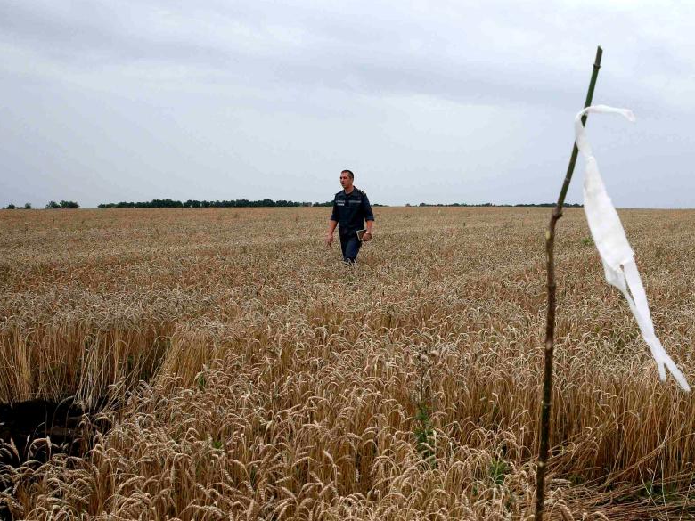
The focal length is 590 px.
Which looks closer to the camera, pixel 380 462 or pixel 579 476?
pixel 380 462

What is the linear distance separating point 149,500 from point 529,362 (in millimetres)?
3243

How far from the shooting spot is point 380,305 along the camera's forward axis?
691cm

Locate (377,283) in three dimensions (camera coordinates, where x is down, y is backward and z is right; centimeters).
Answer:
(36, -926, 46)

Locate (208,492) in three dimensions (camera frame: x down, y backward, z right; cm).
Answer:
(106, -268, -63)

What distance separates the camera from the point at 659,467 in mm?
3882

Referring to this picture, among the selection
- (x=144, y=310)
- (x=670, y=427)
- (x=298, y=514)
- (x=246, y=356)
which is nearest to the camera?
(x=298, y=514)

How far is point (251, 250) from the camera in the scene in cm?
1649

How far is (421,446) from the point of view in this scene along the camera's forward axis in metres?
3.62

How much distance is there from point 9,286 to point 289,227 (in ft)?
60.5

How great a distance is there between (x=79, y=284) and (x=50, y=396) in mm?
5052

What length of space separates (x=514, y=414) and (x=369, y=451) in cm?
117

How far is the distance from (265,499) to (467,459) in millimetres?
1045

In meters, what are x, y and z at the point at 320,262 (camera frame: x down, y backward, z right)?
(0.04, -12.87, -0.59)

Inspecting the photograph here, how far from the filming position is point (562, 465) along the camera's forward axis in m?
3.71

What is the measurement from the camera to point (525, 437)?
12.9 feet

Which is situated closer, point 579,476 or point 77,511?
point 77,511

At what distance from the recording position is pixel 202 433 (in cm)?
360

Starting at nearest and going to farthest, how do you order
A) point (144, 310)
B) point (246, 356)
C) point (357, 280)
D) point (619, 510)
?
point (619, 510) → point (246, 356) → point (144, 310) → point (357, 280)

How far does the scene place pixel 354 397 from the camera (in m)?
3.81

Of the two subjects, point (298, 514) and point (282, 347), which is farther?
point (282, 347)

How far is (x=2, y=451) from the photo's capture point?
12.9ft

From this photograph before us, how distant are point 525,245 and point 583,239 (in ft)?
10.5
